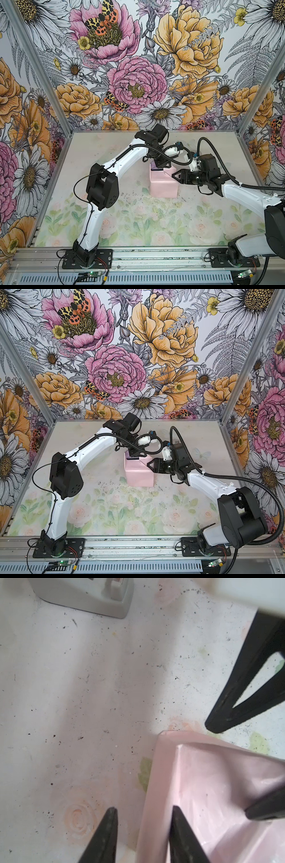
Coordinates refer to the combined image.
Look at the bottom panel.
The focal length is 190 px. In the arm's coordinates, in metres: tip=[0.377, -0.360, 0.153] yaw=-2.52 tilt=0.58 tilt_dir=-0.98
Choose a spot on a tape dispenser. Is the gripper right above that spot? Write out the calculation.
Tape dispenser: at (78, 587)
Going straight down, the gripper lands at: (142, 817)
Gap right in the picture ≈ -0.066 m
Gap up in the picture ≈ 0.186 m
Picture right, in the arm's axes = (cos(yaw), sin(yaw)) = (cos(-2.52), sin(-2.52)) = (-0.813, -0.582)
Picture up, in the arm's axes = (-sin(yaw), cos(yaw)) = (0.582, -0.813)
Move = gap right * picture right + gap up * picture up = -0.066 * (-0.813, -0.582) + 0.186 * (0.582, -0.813) = (0.162, -0.113) m
Target = tip + move = (0.377, -0.360) + (0.162, -0.113) = (0.539, -0.473) m
Length of the move = sqrt(0.162^2 + (-0.113)^2) = 0.198 m
Lined up (within 0.02 m)? 0.198 >= 0.02, so no
